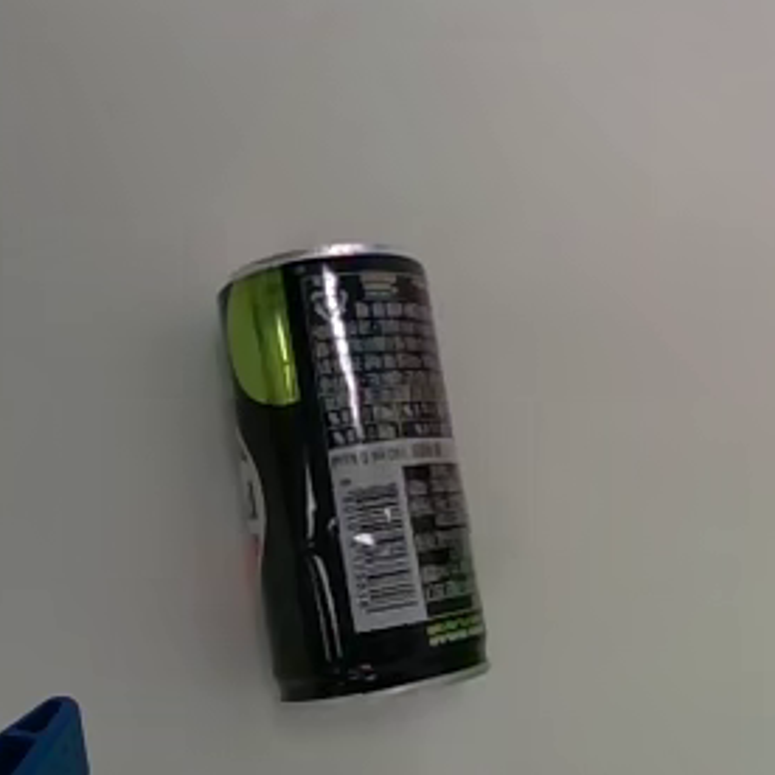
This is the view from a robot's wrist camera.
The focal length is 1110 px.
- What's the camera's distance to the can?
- 24.8 cm
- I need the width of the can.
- 5.0 cm
